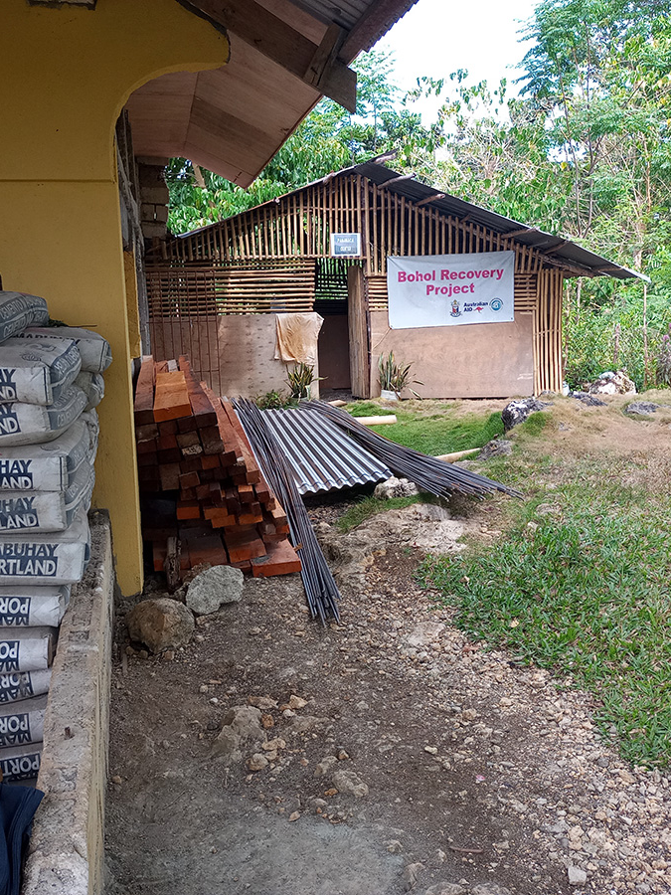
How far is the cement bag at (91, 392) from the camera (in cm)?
393.6
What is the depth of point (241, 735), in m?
3.686
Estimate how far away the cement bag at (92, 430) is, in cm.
398.0
